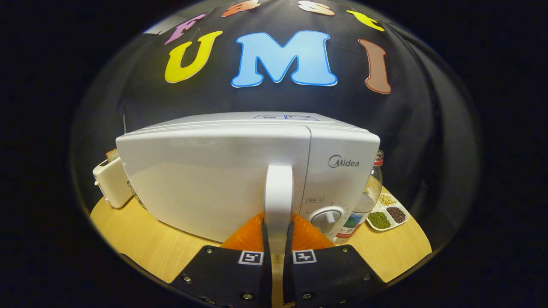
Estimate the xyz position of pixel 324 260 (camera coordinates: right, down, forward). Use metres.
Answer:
(0.026, 0.066, 0.055)

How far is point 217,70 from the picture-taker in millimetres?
371

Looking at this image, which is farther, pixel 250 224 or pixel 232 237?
pixel 250 224

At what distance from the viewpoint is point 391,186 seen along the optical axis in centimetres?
48.0

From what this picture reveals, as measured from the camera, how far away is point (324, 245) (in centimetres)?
7.8

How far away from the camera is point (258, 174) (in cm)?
11.8

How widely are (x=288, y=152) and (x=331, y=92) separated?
388 millimetres

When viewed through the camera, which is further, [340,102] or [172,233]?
[340,102]

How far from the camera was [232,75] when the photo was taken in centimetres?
37.9

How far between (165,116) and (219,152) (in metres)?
0.601

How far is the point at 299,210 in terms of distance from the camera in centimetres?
13.6

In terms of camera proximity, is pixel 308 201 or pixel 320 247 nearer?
pixel 320 247

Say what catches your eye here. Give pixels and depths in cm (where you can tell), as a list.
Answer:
- round dial (327, 218): 13.2 cm
- white vertical handle (278, 192): 10.1 cm
- wooden table (128, 240)
- cream toaster (112, 184)
- red cap (378, 162): 14.1 cm
- white microwave (214, 180): 12.3 cm

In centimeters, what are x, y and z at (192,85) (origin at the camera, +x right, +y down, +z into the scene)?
(-33.3, -33.0, 39.4)

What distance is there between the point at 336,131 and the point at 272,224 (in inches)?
4.12

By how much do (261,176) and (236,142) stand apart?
0.129ft

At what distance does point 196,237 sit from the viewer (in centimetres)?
20.3

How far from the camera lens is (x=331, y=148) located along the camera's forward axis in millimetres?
106
